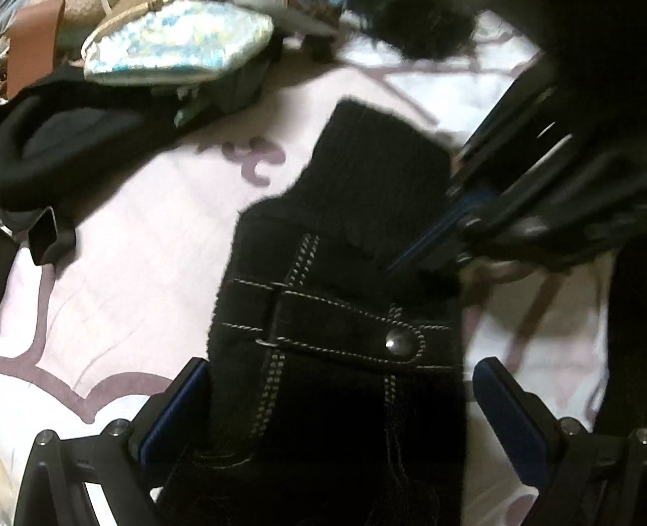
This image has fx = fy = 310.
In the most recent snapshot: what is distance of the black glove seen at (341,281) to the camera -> 4.9 inches
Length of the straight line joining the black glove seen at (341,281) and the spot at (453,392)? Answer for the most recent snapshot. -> 2.7 inches
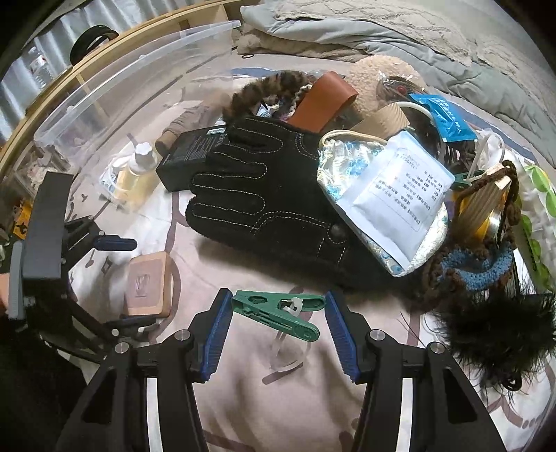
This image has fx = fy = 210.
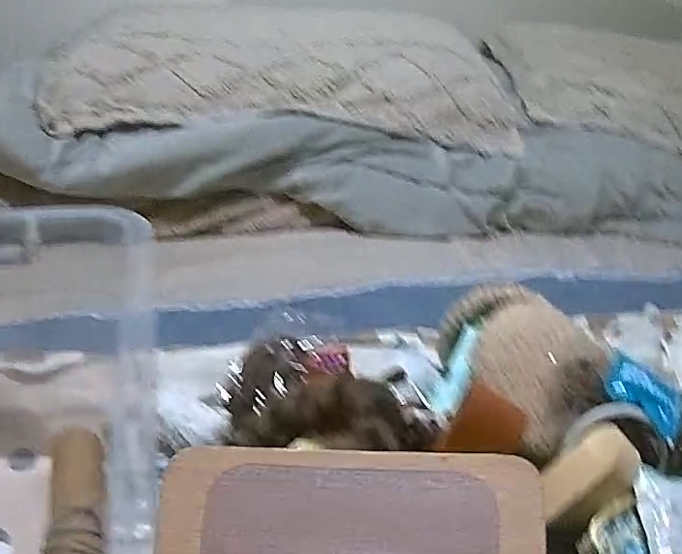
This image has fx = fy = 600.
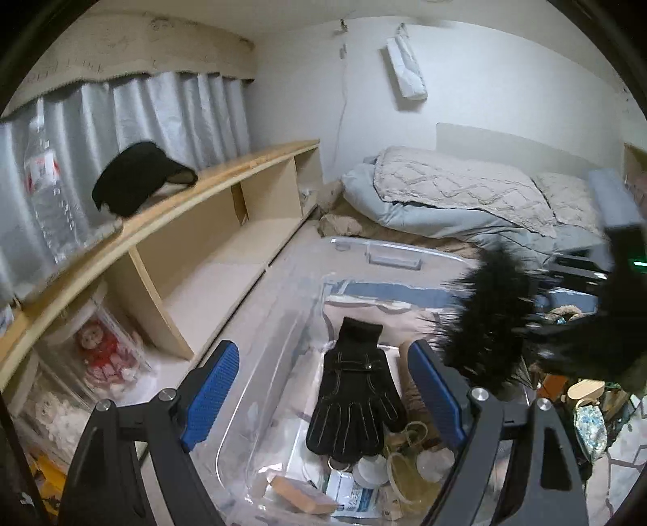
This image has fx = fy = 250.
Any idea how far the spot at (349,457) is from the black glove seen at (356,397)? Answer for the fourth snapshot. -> 3.8 inches
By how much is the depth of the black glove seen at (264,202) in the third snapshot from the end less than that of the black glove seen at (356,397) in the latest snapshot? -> 6.8 inches
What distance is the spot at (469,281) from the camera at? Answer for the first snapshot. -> 5.3 inches
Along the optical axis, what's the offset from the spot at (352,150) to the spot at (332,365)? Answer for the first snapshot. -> -1.7 inches
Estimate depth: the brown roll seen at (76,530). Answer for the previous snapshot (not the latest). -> 12.2 inches
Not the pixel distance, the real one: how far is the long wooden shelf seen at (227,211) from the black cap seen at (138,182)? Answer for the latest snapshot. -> 22.4 inches
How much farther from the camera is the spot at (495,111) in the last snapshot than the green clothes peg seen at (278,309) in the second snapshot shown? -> 24.2 inches
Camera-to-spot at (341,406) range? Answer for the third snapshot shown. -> 14.9 inches
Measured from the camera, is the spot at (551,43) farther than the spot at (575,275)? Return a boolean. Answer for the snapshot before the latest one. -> true
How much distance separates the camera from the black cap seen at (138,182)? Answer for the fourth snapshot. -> 11.4 inches
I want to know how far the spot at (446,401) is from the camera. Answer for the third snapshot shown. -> 15.4 inches
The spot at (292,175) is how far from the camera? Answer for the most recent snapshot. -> 33.2 inches
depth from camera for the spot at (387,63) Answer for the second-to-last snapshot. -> 31.5 inches
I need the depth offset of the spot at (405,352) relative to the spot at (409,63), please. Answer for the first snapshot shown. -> -2.6 inches
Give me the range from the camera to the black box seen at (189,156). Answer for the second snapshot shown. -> 9.3 inches
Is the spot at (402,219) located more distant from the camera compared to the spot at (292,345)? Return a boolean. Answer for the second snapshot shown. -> false
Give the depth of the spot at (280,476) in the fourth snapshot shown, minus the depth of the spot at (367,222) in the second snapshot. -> 4.9 inches
